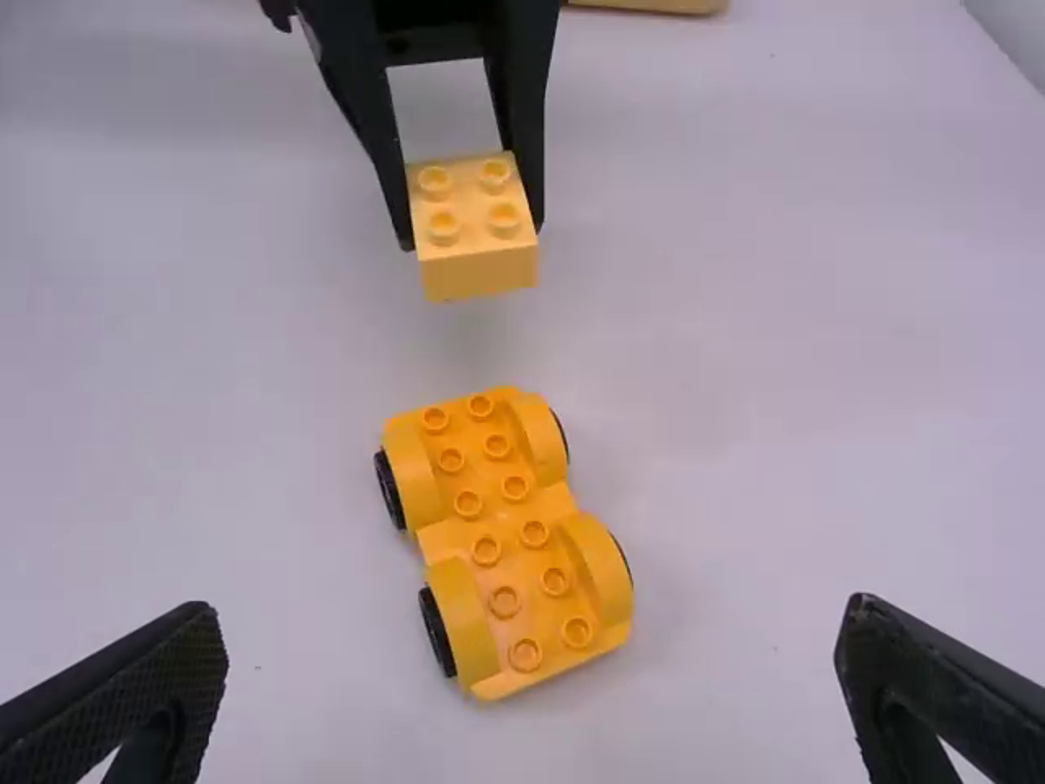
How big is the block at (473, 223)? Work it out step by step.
True size ≈ 4.1 cm
Endpoints: (464, 158), (483, 295)
Size in pixels = sqrt((483 - 464)^2 + (295 - 158)^2) = 138 px
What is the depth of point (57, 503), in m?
0.21
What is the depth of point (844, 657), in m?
0.09
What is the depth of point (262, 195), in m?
0.29
